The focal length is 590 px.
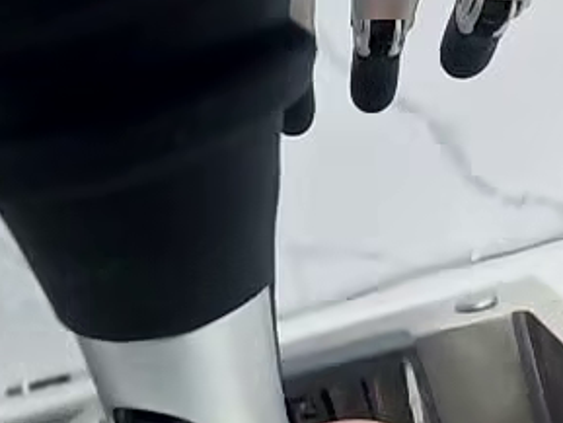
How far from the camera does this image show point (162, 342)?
0.059 meters

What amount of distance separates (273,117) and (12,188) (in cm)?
2.4

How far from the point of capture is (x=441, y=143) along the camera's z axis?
0.454m

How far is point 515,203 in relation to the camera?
465 millimetres

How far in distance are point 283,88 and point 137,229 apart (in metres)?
0.019

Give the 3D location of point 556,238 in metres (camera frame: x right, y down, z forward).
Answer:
(0.211, 0.023, 0.472)

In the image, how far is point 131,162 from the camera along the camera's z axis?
4.9 cm

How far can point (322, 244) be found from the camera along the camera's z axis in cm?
47.7

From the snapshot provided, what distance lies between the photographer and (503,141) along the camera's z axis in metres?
0.453

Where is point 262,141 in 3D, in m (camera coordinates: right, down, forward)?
(-0.002, -0.007, 0.058)

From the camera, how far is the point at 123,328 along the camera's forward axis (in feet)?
0.191

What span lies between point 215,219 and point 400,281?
1.457 feet

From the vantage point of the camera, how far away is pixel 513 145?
453 mm

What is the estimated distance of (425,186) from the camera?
463mm

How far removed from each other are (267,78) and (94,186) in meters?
0.018

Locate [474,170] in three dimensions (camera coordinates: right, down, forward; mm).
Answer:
(143, -28, 459)
